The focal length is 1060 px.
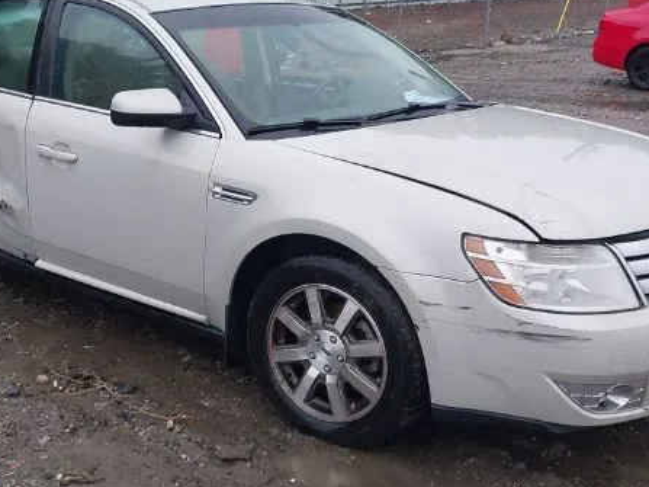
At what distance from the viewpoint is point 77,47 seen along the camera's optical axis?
15.5 feet

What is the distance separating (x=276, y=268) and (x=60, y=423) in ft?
3.54

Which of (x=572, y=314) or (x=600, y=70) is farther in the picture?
(x=600, y=70)

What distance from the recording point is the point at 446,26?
92.3 ft

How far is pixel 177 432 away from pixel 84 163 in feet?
4.01

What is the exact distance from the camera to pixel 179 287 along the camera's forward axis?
168 inches

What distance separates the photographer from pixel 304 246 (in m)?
3.90

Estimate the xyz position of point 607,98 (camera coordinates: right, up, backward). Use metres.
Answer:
(3.71, 1.92, -14.33)

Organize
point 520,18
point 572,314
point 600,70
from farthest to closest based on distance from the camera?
point 520,18 > point 600,70 > point 572,314

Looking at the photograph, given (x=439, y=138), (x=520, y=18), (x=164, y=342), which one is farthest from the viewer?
(x=520, y=18)

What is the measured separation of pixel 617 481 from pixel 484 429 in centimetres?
53

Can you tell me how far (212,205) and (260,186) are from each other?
0.25m

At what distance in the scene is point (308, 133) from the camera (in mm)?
4159

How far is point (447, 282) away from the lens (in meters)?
3.53

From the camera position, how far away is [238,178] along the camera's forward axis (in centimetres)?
398

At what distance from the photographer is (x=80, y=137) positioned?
177 inches

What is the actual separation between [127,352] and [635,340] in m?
2.35

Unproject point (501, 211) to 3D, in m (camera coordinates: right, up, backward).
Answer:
(0.57, 0.11, -3.54)

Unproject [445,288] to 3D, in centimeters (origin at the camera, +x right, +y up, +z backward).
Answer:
(39, -15, -353)

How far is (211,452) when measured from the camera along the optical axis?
3.96 metres

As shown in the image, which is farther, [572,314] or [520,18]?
[520,18]

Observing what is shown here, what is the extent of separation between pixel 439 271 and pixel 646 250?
2.28 feet

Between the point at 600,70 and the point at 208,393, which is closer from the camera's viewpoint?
the point at 208,393
